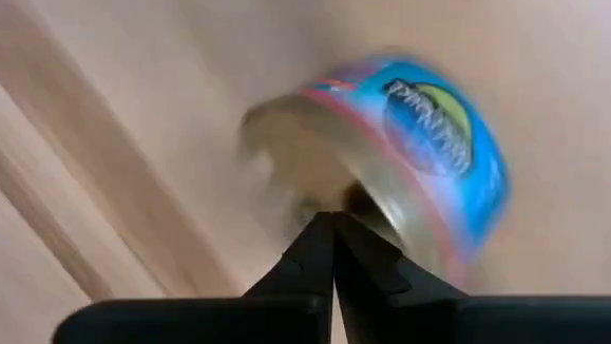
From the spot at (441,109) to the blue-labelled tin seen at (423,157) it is 1.8 cm.
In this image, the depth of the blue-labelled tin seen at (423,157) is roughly 10.6 cm.
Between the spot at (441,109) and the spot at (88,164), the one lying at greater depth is the spot at (88,164).
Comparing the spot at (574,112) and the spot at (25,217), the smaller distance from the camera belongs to the spot at (574,112).
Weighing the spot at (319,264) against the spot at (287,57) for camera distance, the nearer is the spot at (319,264).
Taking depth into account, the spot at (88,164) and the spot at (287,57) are 11.7 cm apart.
